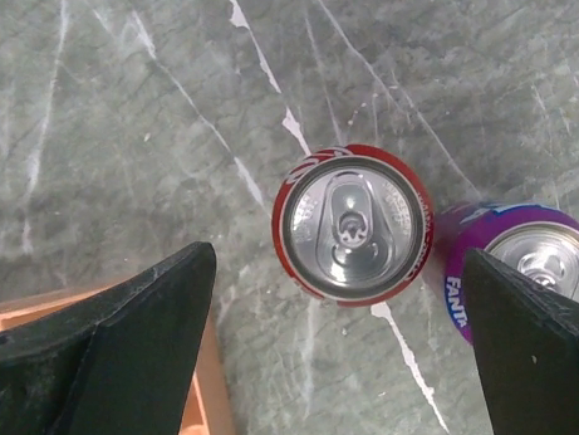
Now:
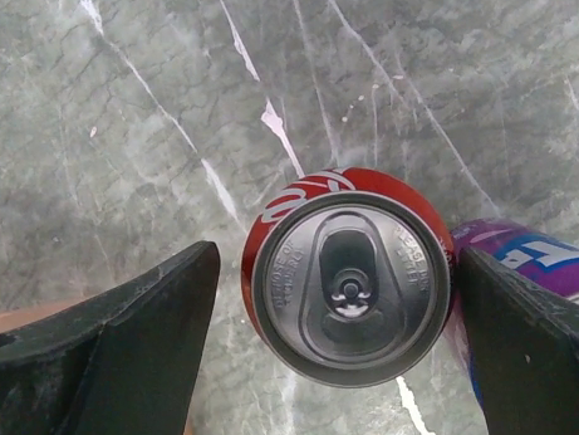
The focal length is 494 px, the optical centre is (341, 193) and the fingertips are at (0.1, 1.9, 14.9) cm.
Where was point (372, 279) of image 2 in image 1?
[368, 220]
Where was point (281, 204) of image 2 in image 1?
[300, 170]
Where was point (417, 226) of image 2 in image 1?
[400, 181]
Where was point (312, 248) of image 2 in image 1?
[323, 198]
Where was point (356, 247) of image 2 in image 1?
[356, 197]
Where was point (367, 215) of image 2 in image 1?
[363, 174]
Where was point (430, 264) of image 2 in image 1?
[410, 209]
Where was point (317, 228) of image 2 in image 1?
[326, 183]
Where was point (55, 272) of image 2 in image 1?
[115, 253]
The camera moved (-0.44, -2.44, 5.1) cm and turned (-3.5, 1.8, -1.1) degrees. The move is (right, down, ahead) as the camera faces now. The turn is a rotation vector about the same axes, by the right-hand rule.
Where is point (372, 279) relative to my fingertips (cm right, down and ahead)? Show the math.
Same point in image 1: (368, 220)
Lens distortion: small
Without the rotation = (368, 220) rotated by (3.5, -1.8, 1.1) degrees = (352, 190)
Disparity in y = 190 − 279 = -89 px
Pixels from centre = 190 − 193 = -3 px
Depth = (focal length × move down − pixels from centre × move ahead) / disparity = (494 × (-2.44) − (-3) × 5.1) / (-89) = (-1205.36 − (-15.3)) / (-89) = -1190.06 / (-89) = 13.4 cm
Right of the camera = (x − centre x) × depth / focal length = (372 − 341) × 13.4 / 494 = 0.8 cm
Down from the camera = (y − centre y) × depth / focal length = (279 − 193) × 13.4 / 494 = 2.3 cm
From the fingertips = (right, down, depth) − fingertips = (0.8, 2.3, 13.4) − (0.1, 1.9, 14.9) = (0.7, 0.4, -1.5) cm
Would the fingertips close on that exact spot? yes
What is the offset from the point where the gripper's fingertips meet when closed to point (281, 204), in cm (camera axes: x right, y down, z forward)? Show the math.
Same point in image 1: (300, 170)
Lens distortion: small
Without the rotation = (300, 170) rotated by (3.5, -1.8, 1.1) degrees = (285, 139)
Disparity in y = 139 − 204 = -65 px
Pixels from centre = 139 − 193 = -54 px
Depth = (focal length × move down − pixels from centre × move ahead) / disparity = (494 × (-2.44) − (-54) × 5.1) / (-65) = (-1205.36 − (-275.4)) / (-65) = -929.96 / (-65) = 14.3 cm
Right of the camera = (x − centre x) × depth / focal length = (281 − 341) × 14.3 / 494 = -1.7 cm
Down from the camera = (y − centre y) × depth / focal length = (204 − 193) × 14.3 / 494 = 0.3 cm
From the fingertips = (right, down, depth) − fingertips = (-1.7, 0.3, 14.3) − (0.1, 1.9, 14.9) = (-1.8, -1.6, -0.6) cm
Would the fingertips close on that exact spot? maybe
